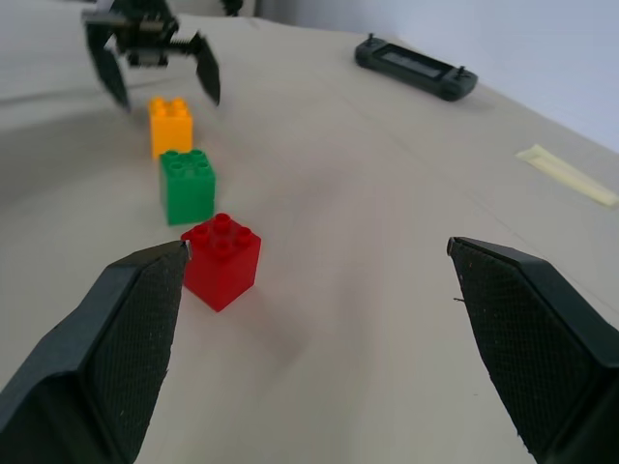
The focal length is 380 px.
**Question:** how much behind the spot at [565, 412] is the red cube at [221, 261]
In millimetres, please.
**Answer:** Roughly 132mm.

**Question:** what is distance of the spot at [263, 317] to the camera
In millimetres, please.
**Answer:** Roughly 217mm.

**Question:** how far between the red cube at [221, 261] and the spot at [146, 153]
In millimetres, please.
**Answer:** Roughly 169mm.

